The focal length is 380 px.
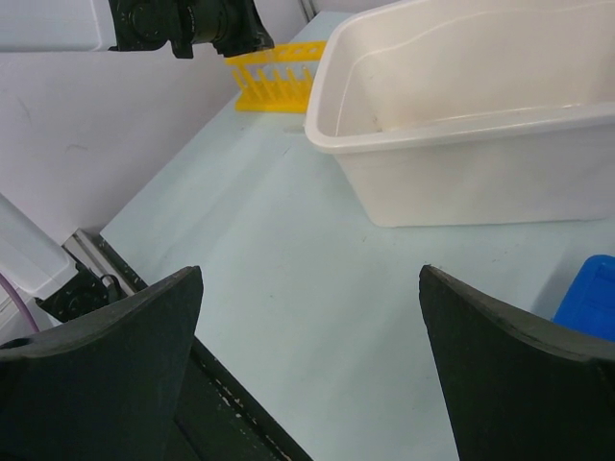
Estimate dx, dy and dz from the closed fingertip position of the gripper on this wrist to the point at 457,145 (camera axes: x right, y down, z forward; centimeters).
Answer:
(13.0, -9.4, 18.0)

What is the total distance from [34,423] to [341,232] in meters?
0.459

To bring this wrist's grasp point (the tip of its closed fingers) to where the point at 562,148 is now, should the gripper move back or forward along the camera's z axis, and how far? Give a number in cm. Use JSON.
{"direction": "forward", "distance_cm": 16.4}

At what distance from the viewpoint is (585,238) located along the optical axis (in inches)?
15.49

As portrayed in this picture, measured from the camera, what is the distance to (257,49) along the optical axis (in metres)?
0.547

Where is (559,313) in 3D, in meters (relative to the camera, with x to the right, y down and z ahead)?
(0.193, 0.063, 0.289)

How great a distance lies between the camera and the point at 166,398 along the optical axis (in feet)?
0.374

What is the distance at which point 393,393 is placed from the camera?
379 mm

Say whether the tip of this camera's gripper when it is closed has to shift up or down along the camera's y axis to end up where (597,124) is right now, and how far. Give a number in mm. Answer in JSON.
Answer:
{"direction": "up", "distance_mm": 100}

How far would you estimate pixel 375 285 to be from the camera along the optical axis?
0.451 metres

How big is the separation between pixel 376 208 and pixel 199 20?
31.4cm

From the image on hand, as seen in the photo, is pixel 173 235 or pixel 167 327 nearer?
pixel 167 327

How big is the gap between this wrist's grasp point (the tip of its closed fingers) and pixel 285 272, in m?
0.363

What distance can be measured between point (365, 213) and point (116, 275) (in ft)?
1.405

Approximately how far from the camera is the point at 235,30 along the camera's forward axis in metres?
0.518

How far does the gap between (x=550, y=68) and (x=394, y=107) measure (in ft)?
0.644

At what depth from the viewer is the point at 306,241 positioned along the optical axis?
52.5 cm

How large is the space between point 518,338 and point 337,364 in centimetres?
35.9

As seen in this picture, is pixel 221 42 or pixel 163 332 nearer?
pixel 163 332

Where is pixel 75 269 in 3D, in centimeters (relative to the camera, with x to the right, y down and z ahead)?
(-28.0, 4.3, 44.1)

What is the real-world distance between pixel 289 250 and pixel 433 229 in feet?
0.637

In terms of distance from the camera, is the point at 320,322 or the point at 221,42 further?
the point at 221,42

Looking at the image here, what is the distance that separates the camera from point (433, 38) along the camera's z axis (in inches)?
18.24

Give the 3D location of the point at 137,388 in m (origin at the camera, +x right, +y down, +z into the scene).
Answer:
(-0.045, 0.040, 0.096)

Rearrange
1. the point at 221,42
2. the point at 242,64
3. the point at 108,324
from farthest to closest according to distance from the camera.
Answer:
the point at 242,64, the point at 221,42, the point at 108,324

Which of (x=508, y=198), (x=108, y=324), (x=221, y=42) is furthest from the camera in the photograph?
(x=221, y=42)

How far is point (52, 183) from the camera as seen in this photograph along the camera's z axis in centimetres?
67.8
